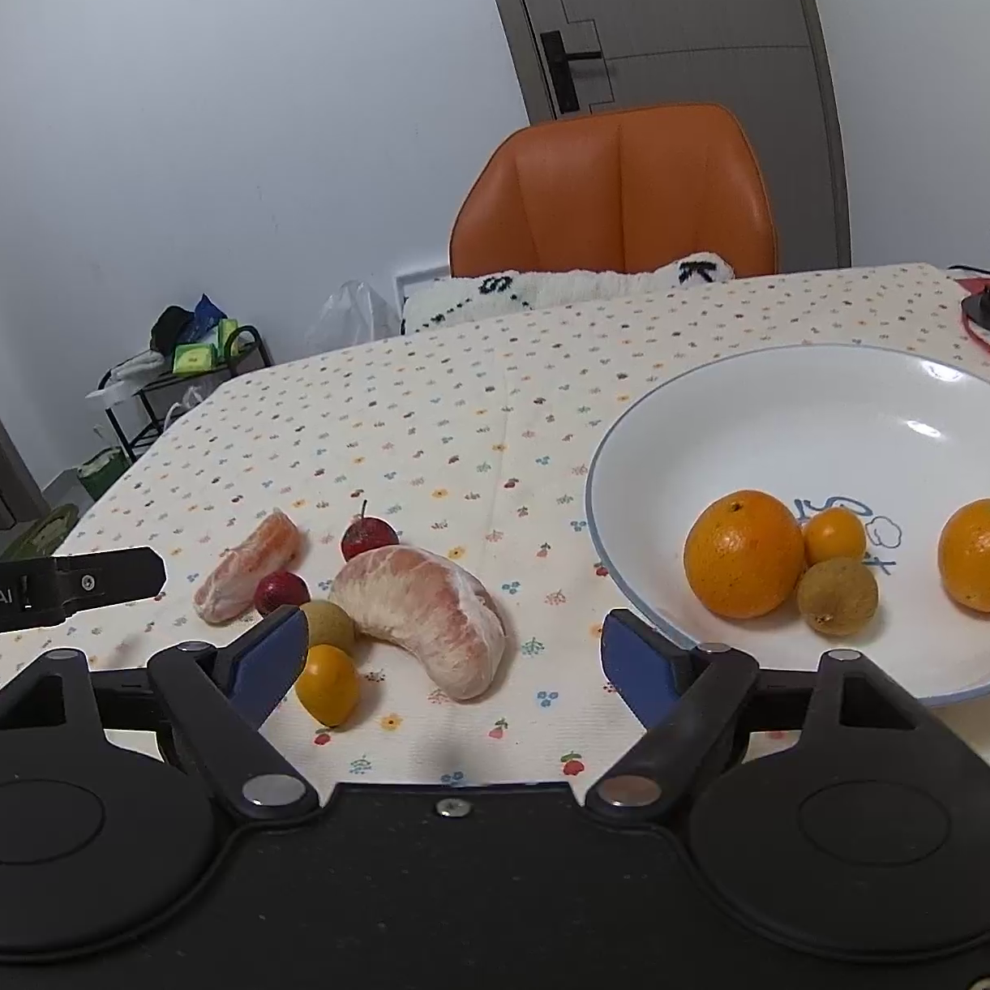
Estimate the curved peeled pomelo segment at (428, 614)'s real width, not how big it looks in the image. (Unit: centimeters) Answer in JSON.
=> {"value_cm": 3.8}
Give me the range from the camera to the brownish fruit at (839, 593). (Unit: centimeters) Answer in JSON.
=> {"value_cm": 15.5}
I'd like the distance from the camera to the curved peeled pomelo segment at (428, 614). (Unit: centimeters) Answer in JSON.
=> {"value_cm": 21.7}
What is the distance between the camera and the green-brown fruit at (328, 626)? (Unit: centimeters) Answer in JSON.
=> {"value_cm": 21.9}
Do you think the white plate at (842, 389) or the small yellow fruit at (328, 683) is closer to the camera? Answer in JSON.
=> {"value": "small yellow fruit"}
